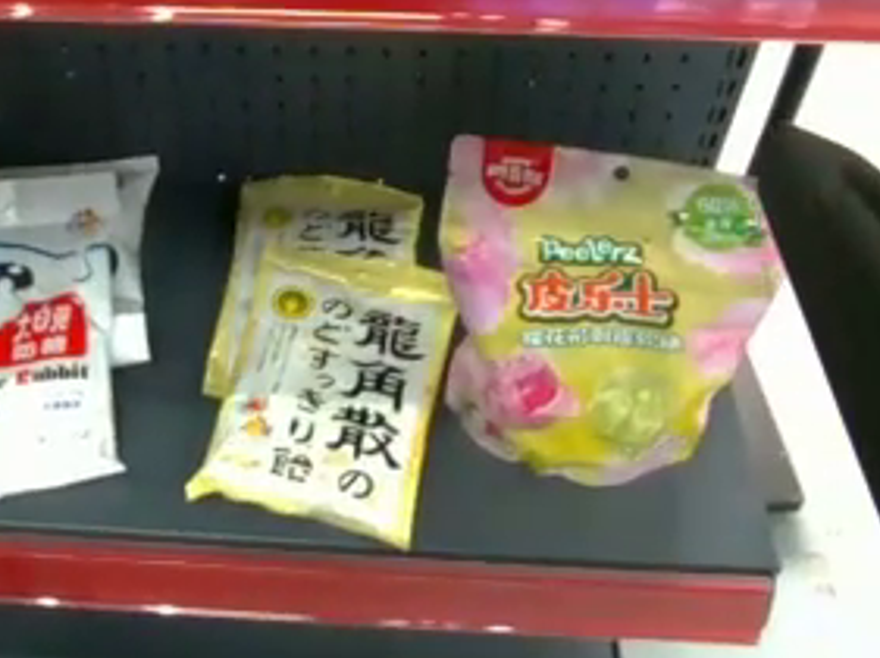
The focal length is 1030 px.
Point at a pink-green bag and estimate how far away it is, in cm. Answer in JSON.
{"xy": [599, 311], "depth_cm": 56.1}
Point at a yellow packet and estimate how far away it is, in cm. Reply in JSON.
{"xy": [333, 355], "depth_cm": 66.4}
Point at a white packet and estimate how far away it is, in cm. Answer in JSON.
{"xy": [20, 371], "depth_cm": 64.2}
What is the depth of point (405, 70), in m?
0.711
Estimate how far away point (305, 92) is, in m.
0.729
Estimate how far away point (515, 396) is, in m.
0.598
